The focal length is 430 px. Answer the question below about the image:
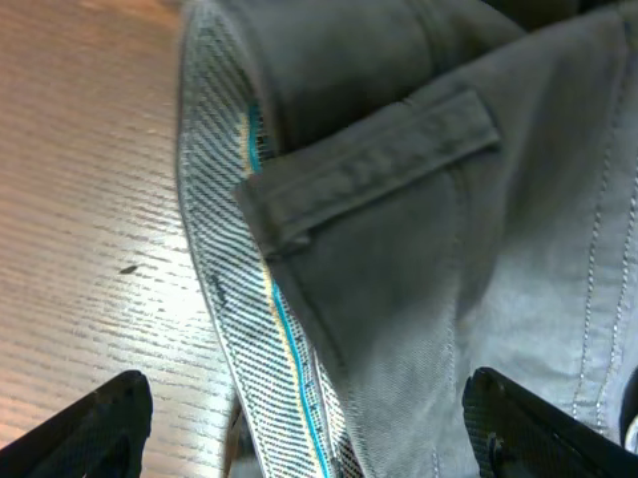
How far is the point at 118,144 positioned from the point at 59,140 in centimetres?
2.0

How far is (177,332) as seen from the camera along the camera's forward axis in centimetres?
17.1

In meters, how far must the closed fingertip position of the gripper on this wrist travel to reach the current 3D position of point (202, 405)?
0.106

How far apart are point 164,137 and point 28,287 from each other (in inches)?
3.14

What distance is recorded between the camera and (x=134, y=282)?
16.4 cm

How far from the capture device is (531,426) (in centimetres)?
7.0

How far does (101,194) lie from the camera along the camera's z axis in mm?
153

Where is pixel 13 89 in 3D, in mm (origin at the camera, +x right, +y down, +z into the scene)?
(-102, -50, 140)

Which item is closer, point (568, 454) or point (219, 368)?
point (568, 454)

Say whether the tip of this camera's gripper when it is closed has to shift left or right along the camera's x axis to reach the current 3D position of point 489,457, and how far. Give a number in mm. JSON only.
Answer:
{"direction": "right", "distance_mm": 37}

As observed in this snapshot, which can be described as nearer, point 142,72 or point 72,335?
point 142,72

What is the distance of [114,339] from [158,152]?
7.8 centimetres

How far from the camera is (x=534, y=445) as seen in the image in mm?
70

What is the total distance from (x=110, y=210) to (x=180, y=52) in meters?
0.061

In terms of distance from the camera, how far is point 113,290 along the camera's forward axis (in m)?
0.164

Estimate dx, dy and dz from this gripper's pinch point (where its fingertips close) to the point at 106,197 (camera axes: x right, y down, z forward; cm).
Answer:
(-7.3, -4.9, 5.8)

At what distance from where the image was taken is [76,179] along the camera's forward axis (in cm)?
15.0

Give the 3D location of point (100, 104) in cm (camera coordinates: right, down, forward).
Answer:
(-7.4, -4.6, 14.4)

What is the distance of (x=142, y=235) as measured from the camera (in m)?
0.159

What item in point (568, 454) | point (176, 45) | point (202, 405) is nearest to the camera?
point (568, 454)

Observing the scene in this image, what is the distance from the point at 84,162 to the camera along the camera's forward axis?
149 mm

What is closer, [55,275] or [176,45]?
[176,45]

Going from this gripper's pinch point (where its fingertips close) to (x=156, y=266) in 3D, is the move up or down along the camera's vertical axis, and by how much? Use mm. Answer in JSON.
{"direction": "up", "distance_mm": 24}

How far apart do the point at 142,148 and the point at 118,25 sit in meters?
0.039

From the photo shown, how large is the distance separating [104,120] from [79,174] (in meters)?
0.022

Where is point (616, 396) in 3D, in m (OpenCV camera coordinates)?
(0.129, 0.069, 0.189)

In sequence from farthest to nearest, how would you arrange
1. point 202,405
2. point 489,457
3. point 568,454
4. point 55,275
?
1. point 202,405
2. point 55,275
3. point 489,457
4. point 568,454
